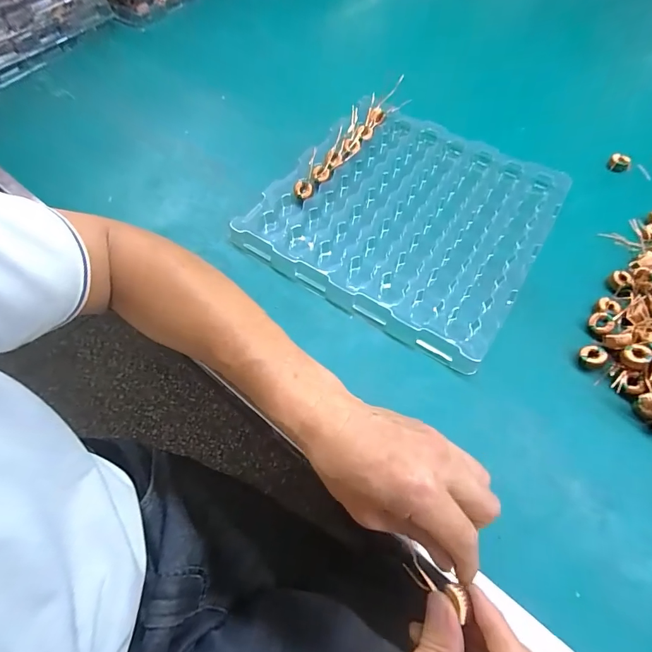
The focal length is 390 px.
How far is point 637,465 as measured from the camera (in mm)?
330

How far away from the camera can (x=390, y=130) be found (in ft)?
1.66

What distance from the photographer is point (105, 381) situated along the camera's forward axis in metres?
1.08

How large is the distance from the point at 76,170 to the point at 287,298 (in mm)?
316

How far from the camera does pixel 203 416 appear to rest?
3.423ft

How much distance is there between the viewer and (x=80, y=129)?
0.51m

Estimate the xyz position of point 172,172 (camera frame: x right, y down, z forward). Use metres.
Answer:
(-0.191, -0.191, 0.487)

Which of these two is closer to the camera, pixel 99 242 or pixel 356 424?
pixel 356 424

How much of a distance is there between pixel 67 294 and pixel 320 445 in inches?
8.09

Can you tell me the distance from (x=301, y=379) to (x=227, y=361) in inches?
2.22

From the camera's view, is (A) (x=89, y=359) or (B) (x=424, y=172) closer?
(B) (x=424, y=172)

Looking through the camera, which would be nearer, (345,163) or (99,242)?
(99,242)

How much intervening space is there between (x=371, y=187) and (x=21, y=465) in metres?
0.41

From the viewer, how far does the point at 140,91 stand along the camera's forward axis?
1.869 ft

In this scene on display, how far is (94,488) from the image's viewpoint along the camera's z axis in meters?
0.33

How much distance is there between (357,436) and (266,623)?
0.25 m

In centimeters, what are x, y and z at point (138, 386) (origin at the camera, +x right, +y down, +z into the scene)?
(-52.1, 16.7, 108.2)

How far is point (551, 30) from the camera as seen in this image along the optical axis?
892 millimetres

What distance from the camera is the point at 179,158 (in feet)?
1.64

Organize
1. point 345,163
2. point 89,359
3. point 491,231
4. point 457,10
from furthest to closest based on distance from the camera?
point 89,359, point 457,10, point 345,163, point 491,231

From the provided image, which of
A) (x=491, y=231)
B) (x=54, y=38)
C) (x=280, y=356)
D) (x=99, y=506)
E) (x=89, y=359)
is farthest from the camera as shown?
(x=89, y=359)

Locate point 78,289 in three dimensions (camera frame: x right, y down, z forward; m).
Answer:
(-0.178, -0.027, 0.281)

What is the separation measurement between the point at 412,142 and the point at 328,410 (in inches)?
15.65
